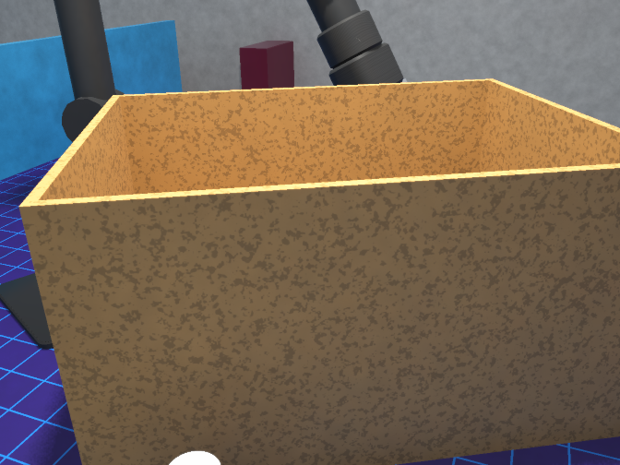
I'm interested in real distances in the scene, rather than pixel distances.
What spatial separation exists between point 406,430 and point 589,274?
6.44 inches

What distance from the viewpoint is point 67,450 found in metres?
0.434

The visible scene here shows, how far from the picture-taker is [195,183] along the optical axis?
24.03 inches

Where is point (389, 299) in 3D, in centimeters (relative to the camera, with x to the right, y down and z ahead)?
(5.0, 4.2, 35.7)

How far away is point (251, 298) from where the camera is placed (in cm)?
34.2

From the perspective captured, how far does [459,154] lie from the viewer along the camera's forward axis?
2.106 feet

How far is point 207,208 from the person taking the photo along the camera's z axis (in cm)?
31.4

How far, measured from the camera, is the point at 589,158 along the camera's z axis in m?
0.451

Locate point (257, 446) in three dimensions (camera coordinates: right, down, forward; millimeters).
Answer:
(-36, 147, 391)

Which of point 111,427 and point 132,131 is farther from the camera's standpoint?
point 132,131

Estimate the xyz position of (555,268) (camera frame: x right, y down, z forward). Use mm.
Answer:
(158, 23, 366)

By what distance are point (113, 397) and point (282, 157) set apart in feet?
1.080

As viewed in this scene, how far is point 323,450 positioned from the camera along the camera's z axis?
0.402 m

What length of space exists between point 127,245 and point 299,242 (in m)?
0.097

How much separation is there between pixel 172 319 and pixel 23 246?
1.699ft

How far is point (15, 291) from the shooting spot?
0.637 meters

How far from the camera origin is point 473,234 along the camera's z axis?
346mm

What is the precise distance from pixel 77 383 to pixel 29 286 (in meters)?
0.348

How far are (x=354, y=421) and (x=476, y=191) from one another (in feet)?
0.587
